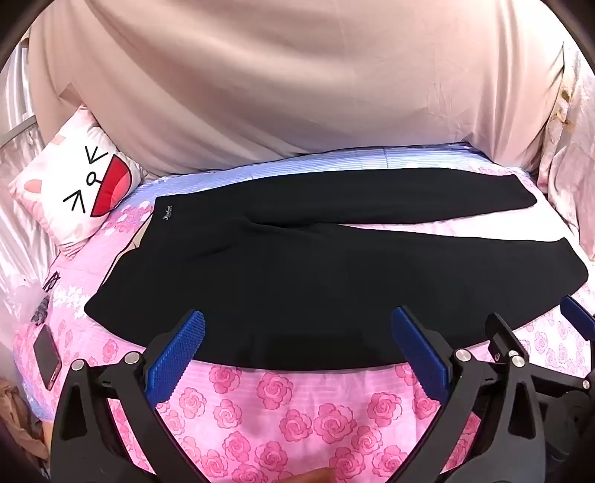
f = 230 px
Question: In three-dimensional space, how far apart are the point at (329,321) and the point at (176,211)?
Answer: 14.7 inches

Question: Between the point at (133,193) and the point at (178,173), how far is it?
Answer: 7.0 inches

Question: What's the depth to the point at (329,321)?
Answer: 8.9 inches

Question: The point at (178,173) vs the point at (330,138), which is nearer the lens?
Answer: The point at (330,138)

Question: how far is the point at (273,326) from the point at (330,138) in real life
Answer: 15.8 inches

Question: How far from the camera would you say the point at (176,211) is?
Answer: 16.7 inches

